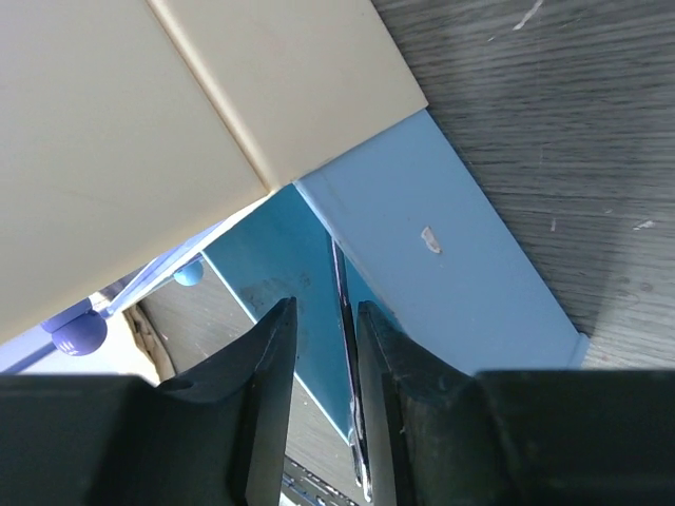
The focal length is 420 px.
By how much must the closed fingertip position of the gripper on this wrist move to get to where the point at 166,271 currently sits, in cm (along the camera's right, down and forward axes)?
(-6.7, -1.2, 2.3)

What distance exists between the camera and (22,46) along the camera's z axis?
0.252 feet

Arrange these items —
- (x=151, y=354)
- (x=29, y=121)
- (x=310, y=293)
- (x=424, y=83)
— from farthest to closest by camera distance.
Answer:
(x=151, y=354)
(x=310, y=293)
(x=424, y=83)
(x=29, y=121)

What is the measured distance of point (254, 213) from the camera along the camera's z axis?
178mm

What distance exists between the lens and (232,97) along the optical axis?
9.7 cm

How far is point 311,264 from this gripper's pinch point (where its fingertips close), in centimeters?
4.3

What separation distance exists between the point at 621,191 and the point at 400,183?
0.220 feet

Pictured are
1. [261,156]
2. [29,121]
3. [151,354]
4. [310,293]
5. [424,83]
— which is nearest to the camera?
[29,121]

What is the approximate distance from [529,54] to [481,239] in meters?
0.059

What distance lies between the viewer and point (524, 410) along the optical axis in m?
0.032

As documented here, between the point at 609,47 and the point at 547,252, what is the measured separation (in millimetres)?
67

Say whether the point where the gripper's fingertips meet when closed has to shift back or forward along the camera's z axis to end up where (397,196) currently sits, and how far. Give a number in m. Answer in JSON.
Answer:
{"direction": "back", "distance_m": 0.023}

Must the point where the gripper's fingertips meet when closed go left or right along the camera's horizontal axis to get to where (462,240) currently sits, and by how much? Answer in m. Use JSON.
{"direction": "right", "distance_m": 0.046}

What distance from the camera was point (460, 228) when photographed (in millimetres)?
139

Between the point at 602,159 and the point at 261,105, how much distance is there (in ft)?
0.333

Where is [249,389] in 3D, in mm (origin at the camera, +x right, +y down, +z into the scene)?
(-14, 23, 71)

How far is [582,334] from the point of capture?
15.6cm

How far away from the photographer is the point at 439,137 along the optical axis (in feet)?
0.481

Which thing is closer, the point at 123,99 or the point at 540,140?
the point at 123,99

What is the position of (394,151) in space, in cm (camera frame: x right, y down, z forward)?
(2.0, -3.4, 13.0)

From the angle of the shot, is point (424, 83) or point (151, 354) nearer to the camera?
point (424, 83)

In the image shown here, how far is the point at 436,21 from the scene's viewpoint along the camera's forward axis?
0.134 meters

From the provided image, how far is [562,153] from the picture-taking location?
0.129 m

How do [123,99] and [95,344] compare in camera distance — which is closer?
[123,99]

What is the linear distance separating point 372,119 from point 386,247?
0.039 m

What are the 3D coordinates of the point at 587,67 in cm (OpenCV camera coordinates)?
(7.2, -5.3, 11.5)

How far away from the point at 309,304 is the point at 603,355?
11.8 cm
